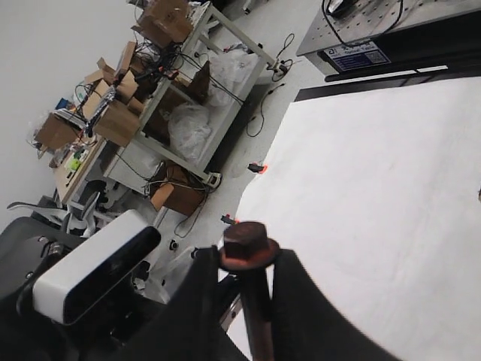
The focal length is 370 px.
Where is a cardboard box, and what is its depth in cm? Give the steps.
Pixel: (55, 133)
Edge pixels: (48, 147), (65, 122)
Size in pixels = √((65 − 48)² + (147 − 122)²) = 30 px
Physical size ≈ 27.9 cm
Depth = focal length × physical size ÷ size in pixels = 370 × 27.9 ÷ 30 = 344.1 cm
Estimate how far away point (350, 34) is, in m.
0.65
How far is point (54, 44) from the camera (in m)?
3.87
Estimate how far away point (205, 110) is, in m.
2.93
